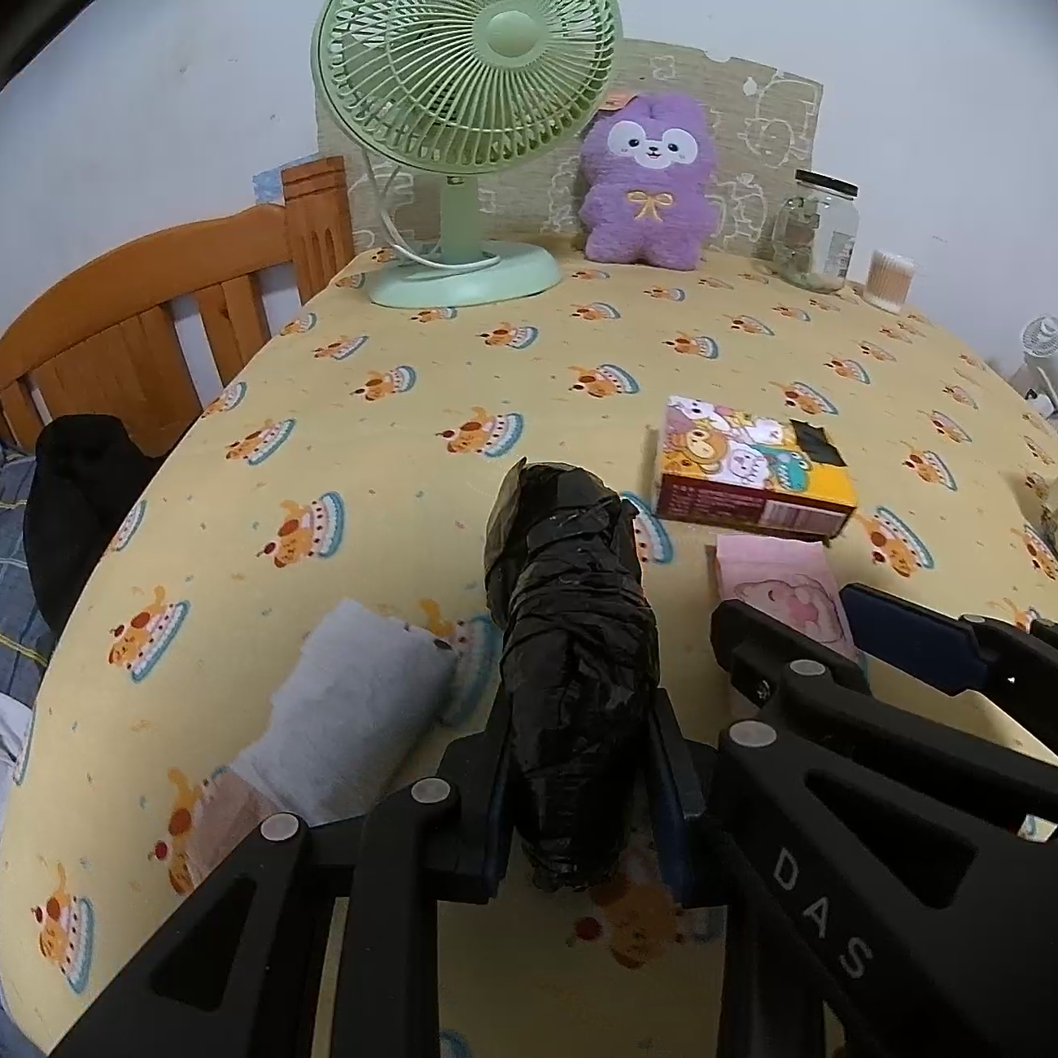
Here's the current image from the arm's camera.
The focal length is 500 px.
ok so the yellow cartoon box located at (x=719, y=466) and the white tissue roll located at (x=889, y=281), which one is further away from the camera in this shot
white tissue roll
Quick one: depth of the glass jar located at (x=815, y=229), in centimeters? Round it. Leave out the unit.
40
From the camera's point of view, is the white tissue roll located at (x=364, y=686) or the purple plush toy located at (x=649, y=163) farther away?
purple plush toy
